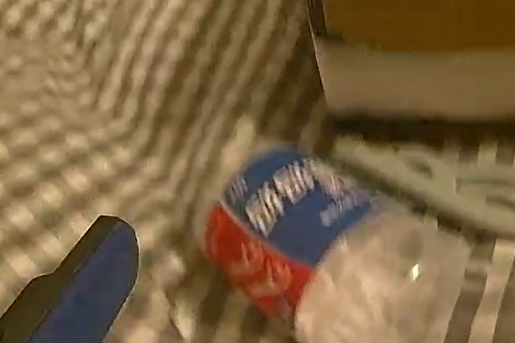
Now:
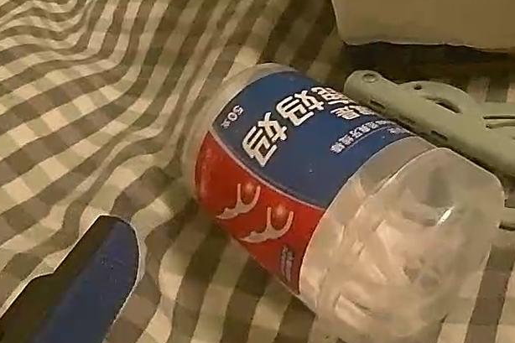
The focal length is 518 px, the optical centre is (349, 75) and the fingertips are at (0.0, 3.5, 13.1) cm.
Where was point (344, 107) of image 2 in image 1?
[331, 180]
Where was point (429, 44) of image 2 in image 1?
[406, 116]
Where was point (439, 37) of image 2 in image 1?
[416, 110]
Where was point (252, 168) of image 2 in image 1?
[254, 233]
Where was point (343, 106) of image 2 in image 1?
[330, 178]
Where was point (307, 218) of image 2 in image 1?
[301, 274]
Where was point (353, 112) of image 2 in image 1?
[339, 186]
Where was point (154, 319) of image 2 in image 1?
out of view
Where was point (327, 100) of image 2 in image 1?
[316, 172]
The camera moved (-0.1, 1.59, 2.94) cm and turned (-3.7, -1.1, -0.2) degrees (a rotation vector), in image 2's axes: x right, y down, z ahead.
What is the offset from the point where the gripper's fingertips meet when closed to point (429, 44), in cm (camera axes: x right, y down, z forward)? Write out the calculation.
Same point in image 1: (406, 116)
Lens distortion: small
Without the rotation = (406, 116) rotated by (3.7, 1.1, 0.2) degrees = (416, 83)
Disparity in y = 83 − 44 = 39 px
Pixels from centre = 83 − 75 = 8 px
Depth = (focal length × move down − pixels from centre × move ahead) ÷ disparity = (518 × 1.59 − 8 × 2.94) ÷ 39 = (823.62 − 23.52) ÷ 39 = 800.1 ÷ 39 = 20.5 cm
Right of the camera = (x − centre x) × depth ÷ focal length = (429 − 349) × 20.5 ÷ 518 = 3.2 cm
Down from the camera = (y − centre y) × depth ÷ focal length = (44 − 75) × 20.5 ÷ 518 = -1.2 cm
From the fingertips = (right, down, depth) − fingertips = (3.2, -1.2, 20.5) − (0.0, 3.5, 13.1) = (3.2, -4.7, 7.4) cm
Would the fingertips close on that exact spot? no
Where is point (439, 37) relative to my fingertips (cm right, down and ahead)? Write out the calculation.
Same point in image 1: (416, 110)
Lens distortion: small
Without the rotation = (416, 110) rotated by (3.7, 1.1, 0.2) degrees = (426, 77)
Disparity in y = 77 − 37 = 40 px
Pixels from centre = 77 − 75 = 2 px
Depth = (focal length × move down − pixels from centre × move ahead) ÷ disparity = (518 × 1.59 − 2 × 2.94) ÷ 40 = (823.62 − 5.88) ÷ 40 = 817.74 ÷ 40 = 20.4 cm
Right of the camera = (x − centre x) × depth ÷ focal length = (439 − 349) × 20.4 ÷ 518 = 3.5 cm
Down from the camera = (y − centre y) × depth ÷ focal length = (37 − 75) × 20.4 ÷ 518 = -1.5 cm
From the fingertips = (right, down, depth) − fingertips = (3.5, -1.5, 20.4) − (0.0, 3.5, 13.1) = (3.5, -5.0, 7.3) cm
Would the fingertips close on that exact spot? no
